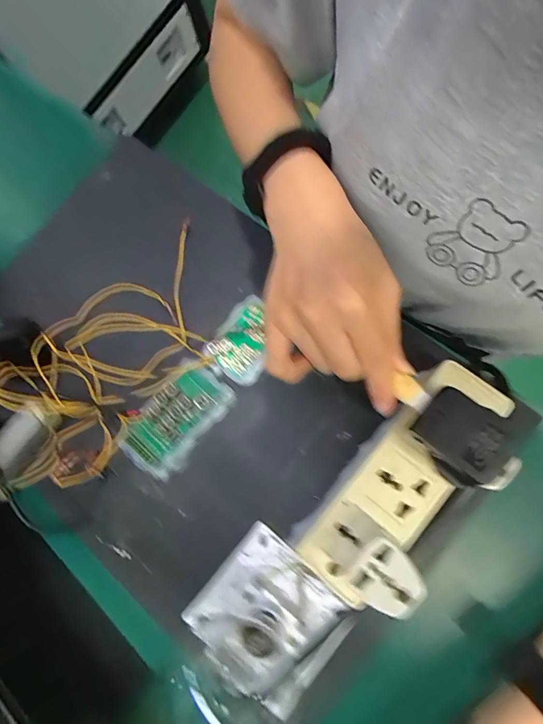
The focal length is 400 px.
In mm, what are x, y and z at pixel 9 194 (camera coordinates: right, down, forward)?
(-484, -309, 733)

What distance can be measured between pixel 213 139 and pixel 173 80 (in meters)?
0.26

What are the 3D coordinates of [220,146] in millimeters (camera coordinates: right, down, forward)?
(-187, -796, 1471)

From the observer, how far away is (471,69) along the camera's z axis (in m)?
0.17

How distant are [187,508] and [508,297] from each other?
0.26m

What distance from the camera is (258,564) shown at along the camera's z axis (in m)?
0.29

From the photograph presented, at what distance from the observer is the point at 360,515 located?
26.3cm

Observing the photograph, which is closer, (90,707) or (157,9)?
(90,707)

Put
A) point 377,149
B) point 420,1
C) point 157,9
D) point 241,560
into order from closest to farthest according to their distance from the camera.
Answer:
point 420,1 → point 377,149 → point 241,560 → point 157,9

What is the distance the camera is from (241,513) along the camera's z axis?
11.78 inches

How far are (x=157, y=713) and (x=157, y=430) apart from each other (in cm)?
19.4

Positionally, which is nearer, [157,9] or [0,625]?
[0,625]

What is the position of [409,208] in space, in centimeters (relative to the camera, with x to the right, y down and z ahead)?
(7.7, -8.6, 22.3)

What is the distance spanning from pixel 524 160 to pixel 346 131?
92mm

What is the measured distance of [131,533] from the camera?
30.9cm

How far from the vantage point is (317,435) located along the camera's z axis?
1.008 feet

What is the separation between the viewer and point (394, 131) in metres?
0.20

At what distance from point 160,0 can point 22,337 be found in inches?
45.21

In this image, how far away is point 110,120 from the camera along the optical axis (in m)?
1.03

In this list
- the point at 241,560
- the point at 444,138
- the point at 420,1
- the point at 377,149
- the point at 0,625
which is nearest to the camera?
the point at 420,1

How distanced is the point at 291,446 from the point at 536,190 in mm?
219

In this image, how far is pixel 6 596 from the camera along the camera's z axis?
40.7 cm

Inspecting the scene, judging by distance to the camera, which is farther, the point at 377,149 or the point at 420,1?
the point at 377,149
